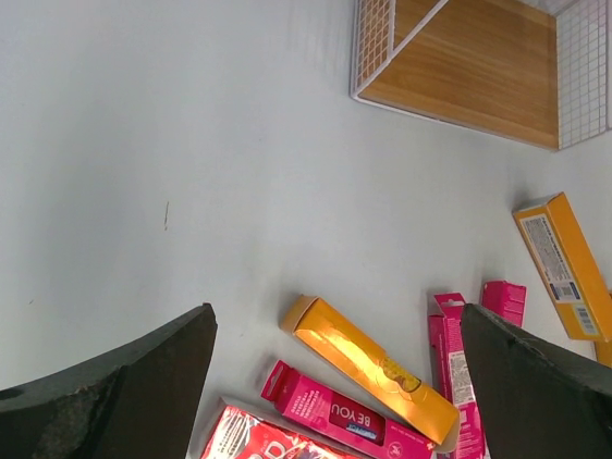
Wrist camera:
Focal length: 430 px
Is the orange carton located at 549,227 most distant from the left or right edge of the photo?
left
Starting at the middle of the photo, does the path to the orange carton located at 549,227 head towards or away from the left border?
away from
